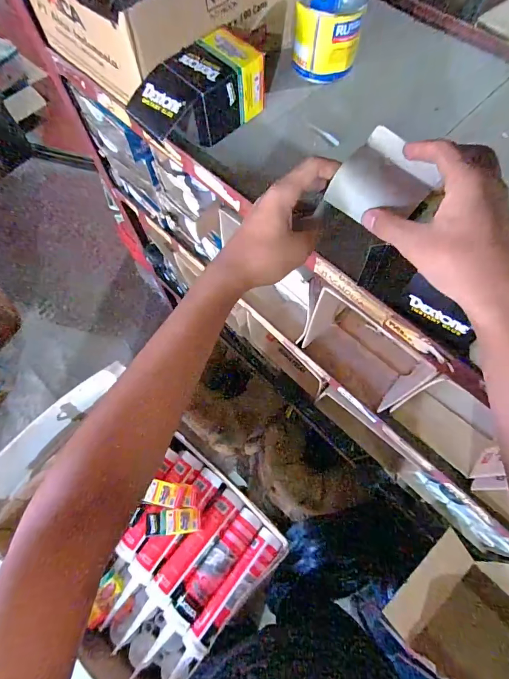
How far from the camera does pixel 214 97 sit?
462 mm

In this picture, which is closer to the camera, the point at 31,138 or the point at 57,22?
the point at 57,22

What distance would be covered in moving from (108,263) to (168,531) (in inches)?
56.35

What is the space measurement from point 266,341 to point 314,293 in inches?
14.93

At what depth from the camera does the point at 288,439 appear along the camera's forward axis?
111.2 centimetres

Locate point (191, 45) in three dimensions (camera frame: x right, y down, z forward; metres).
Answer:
(-0.083, -0.383, 0.473)

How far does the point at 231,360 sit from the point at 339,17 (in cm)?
83.0

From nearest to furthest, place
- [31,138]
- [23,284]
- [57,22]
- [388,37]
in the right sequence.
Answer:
[57,22], [388,37], [23,284], [31,138]

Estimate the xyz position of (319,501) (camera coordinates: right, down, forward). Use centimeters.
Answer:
(19.2, 48.2, 107.9)

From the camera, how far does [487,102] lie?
1.740 ft

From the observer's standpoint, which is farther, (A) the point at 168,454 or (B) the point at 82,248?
(B) the point at 82,248

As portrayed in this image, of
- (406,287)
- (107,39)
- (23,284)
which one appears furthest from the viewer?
(23,284)

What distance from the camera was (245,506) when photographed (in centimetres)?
70.1

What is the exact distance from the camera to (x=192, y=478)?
2.394ft

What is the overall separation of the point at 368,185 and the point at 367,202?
17 millimetres

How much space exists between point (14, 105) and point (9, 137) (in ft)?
0.547

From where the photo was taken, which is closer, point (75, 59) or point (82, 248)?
point (75, 59)

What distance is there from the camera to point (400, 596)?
716mm

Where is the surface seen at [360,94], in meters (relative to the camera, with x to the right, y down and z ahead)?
(0.156, -0.361, 0.534)

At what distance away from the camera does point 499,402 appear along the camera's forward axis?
0.284 m

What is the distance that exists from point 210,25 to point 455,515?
95.7 centimetres

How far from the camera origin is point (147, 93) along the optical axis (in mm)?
457

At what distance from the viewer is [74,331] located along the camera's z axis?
1.651m
